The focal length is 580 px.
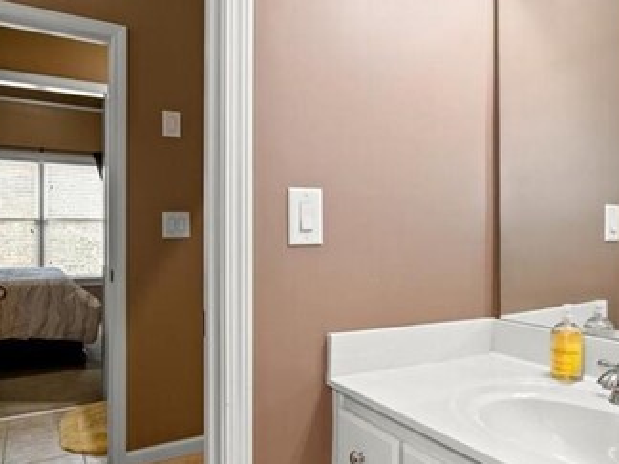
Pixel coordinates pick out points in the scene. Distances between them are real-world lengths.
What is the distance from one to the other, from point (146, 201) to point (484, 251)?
6.44ft

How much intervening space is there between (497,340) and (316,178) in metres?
0.69

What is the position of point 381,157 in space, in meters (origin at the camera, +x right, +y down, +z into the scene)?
(0.18, -0.18, 1.40)

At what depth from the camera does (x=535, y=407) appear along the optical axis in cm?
120

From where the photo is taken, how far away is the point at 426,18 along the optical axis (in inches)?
57.6

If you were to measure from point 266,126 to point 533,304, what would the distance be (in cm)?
83

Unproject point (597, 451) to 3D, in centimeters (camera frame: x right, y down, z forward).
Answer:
(57, 44, 110)

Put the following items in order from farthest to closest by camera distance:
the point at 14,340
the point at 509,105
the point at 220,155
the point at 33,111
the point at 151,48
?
the point at 33,111, the point at 14,340, the point at 151,48, the point at 509,105, the point at 220,155

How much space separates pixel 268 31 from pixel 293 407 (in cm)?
83

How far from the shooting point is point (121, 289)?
2.95 metres

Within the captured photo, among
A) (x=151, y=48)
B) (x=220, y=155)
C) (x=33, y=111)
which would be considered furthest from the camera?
(x=33, y=111)

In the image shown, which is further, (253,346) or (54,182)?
(54,182)

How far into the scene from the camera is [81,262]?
24.1ft

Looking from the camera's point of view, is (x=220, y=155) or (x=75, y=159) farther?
(x=75, y=159)

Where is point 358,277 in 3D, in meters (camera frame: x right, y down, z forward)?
(0.12, 0.11, 1.37)

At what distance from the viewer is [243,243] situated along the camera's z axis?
1.23m

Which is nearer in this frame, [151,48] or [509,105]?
[509,105]

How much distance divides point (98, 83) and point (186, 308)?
1947 mm

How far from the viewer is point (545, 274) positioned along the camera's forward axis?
4.79 ft

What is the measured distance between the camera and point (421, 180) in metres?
1.45

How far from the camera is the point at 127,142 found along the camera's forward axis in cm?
293

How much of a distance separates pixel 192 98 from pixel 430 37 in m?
1.90

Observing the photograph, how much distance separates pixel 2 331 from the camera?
15.6 feet
